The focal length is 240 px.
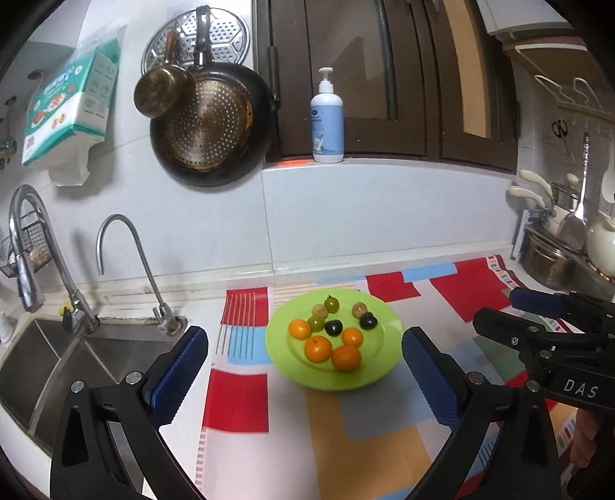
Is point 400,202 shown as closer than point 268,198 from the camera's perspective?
No

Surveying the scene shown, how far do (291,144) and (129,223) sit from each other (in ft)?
1.08

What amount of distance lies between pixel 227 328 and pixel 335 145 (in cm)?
37.0

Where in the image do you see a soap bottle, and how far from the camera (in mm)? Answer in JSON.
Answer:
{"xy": [327, 123], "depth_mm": 358}

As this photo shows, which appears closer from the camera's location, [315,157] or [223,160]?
[223,160]

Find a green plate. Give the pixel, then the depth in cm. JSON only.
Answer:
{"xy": [388, 327], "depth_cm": 35.2}

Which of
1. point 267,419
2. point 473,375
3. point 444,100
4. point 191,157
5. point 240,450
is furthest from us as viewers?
point 444,100

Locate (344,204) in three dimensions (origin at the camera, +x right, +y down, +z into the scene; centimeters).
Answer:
(7.3, -10.6, 42.8)

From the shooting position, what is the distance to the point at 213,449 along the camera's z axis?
192 millimetres

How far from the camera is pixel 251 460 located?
7.51 inches

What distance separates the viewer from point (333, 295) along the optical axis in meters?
0.43

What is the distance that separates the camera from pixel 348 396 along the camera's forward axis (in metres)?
0.27

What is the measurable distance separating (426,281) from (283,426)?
0.41 metres

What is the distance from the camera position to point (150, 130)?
0.29 m

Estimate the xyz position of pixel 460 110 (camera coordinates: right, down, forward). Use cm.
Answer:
(38.4, -37.1, 39.8)

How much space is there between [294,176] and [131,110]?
1.154ft

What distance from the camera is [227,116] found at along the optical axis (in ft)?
0.96

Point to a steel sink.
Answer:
(50,358)

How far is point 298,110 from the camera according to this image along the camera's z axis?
393 mm

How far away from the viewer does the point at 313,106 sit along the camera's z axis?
1.149 feet
